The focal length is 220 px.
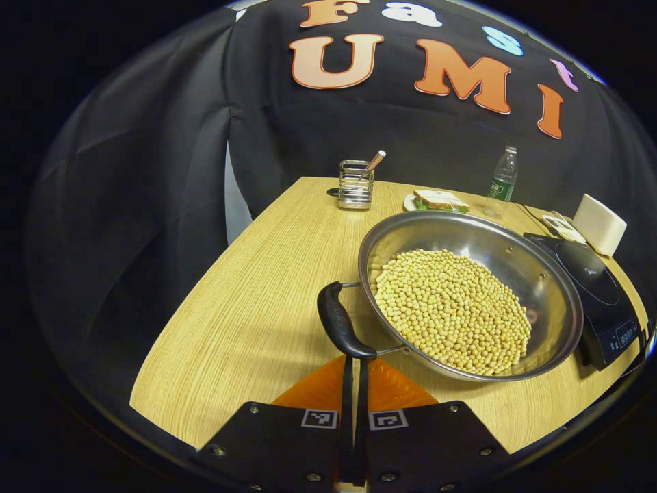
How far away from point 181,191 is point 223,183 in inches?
6.69

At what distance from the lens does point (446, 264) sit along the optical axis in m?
0.269

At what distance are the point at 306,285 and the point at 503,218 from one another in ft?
1.792

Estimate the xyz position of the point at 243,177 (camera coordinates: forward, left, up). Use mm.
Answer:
(733, 321, 288)

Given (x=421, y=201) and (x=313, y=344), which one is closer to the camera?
(x=313, y=344)

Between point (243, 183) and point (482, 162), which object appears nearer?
point (482, 162)

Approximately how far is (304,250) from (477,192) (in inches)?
27.36

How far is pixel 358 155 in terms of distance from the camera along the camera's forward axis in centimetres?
68.3

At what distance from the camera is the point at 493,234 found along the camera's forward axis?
10.51 inches

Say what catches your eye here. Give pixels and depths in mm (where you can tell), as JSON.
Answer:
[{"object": "water bottle", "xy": [503, 175]}, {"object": "plate", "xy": [409, 203], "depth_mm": 476}, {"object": "wide steel pot", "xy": [548, 274]}, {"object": "black induction cooktop", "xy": [596, 294]}, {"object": "wooden table", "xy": [254, 301], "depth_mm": 240}, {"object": "wire utensil holder", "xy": [354, 185]}]

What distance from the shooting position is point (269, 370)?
0.527 ft

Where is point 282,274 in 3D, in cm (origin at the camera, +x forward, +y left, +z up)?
(28.4, 6.1, -4.1)

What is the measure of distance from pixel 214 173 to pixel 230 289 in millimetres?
571

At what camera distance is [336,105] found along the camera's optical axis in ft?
1.894

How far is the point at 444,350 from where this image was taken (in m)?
0.162

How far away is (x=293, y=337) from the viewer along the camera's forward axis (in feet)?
0.640

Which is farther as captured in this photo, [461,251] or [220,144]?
[220,144]

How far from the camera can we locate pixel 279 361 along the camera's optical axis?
0.170 meters
